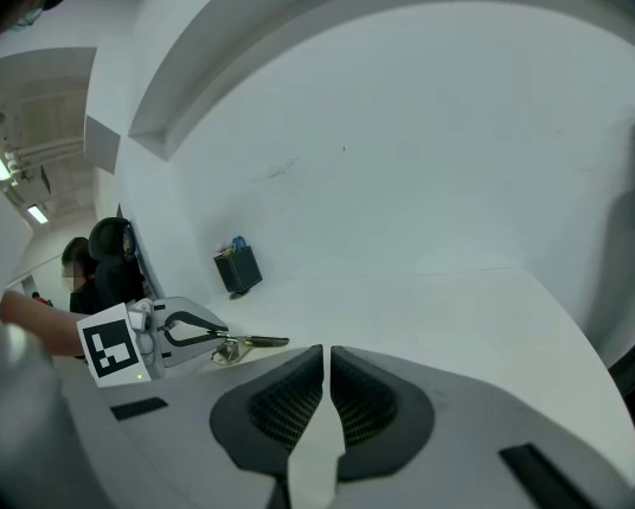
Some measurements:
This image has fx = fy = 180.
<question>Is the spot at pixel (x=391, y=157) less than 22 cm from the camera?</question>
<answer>no</answer>
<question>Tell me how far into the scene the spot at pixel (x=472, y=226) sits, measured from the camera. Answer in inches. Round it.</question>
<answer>11</answer>
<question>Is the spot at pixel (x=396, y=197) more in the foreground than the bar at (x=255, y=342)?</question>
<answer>no</answer>
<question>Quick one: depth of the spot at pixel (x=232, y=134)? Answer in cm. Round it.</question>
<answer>43</answer>
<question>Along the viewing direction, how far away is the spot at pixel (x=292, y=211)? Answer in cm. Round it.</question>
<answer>43</answer>
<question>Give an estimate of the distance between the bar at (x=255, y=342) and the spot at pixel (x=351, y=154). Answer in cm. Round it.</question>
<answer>39</answer>
